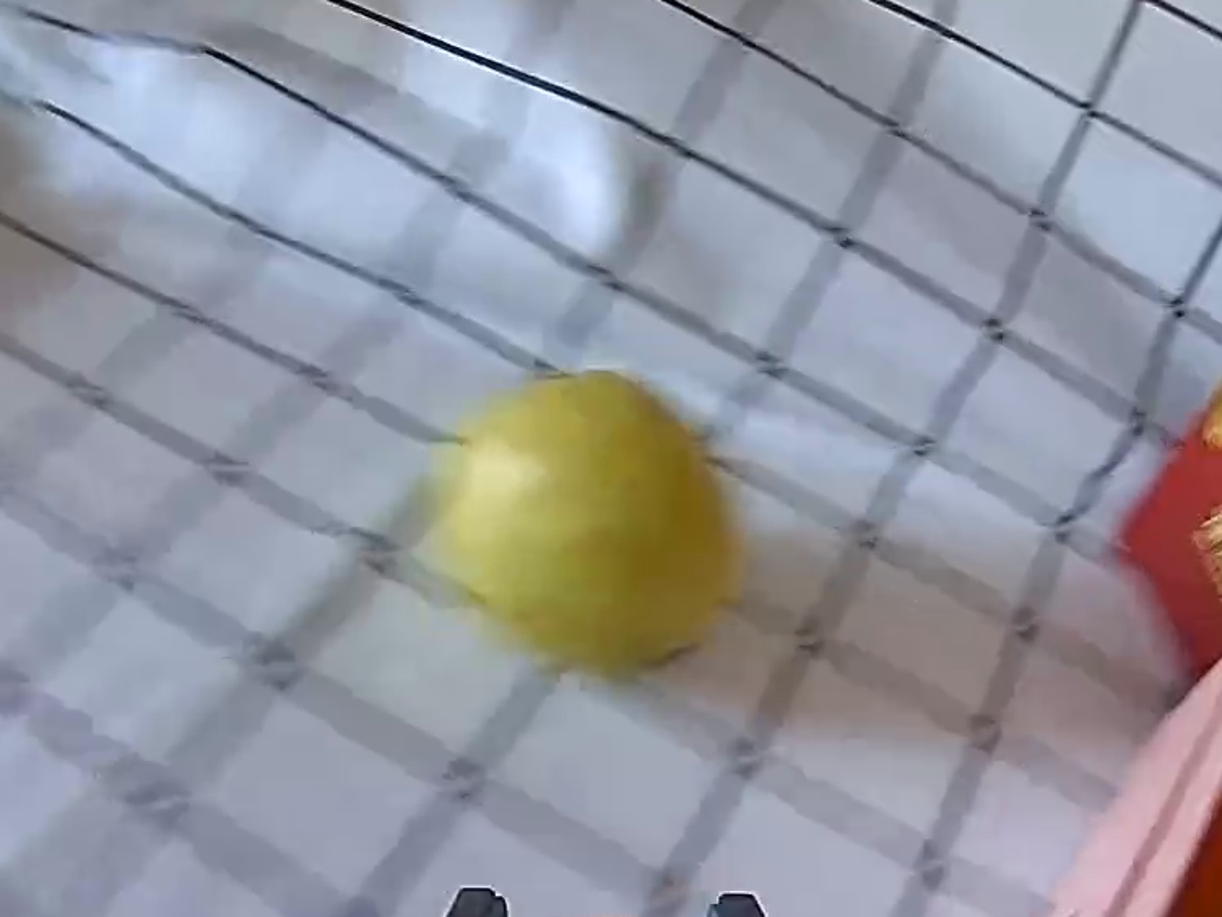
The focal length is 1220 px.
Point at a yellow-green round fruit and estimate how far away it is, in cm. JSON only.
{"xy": [582, 540], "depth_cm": 23.1}
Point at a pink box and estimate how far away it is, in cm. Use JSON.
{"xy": [1206, 808], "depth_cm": 19.5}
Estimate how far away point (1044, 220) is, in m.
0.306
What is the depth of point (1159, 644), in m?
0.304
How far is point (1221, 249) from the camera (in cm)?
29.2
